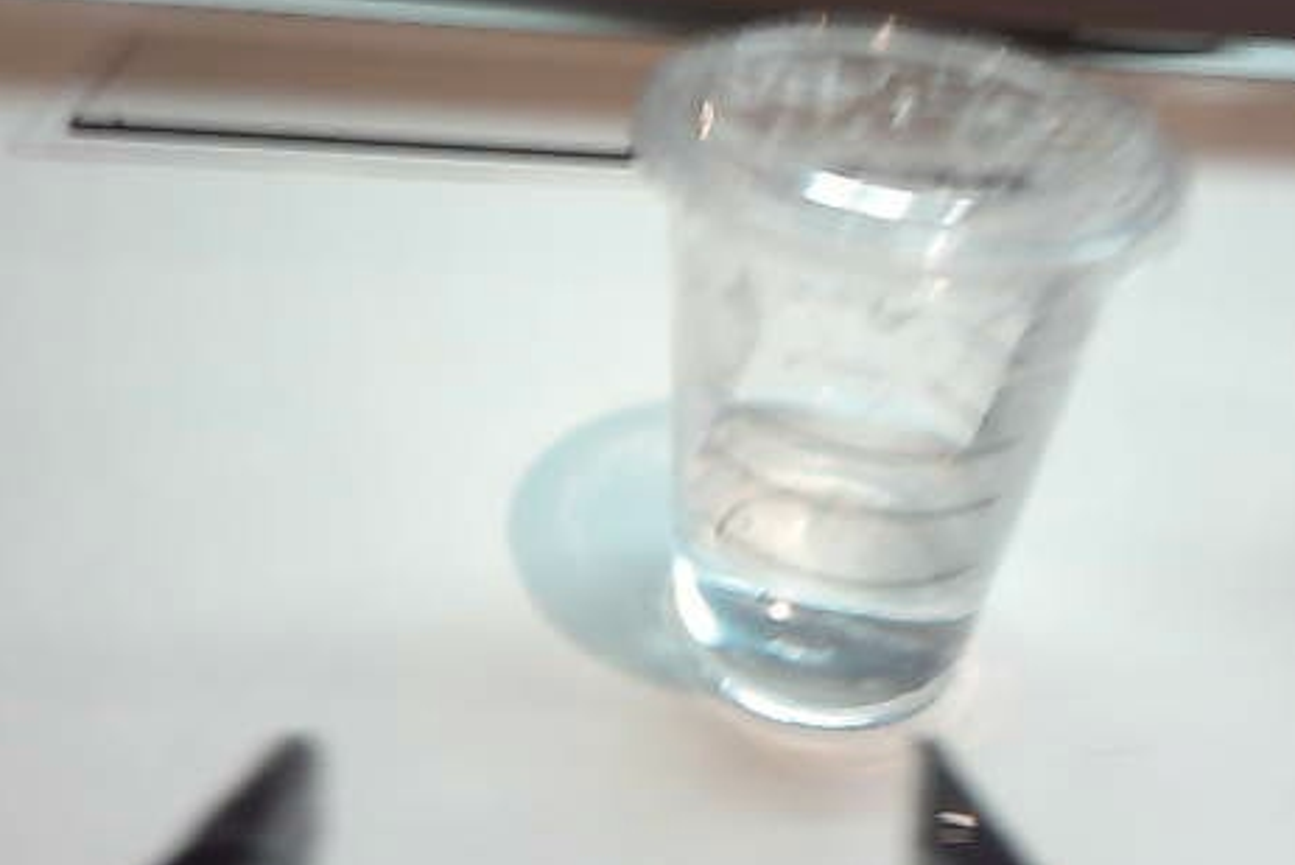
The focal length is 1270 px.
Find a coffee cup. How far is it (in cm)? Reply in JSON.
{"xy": [896, 362], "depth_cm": 20.8}
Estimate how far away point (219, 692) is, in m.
0.254
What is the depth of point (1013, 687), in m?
0.276
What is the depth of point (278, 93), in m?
0.517
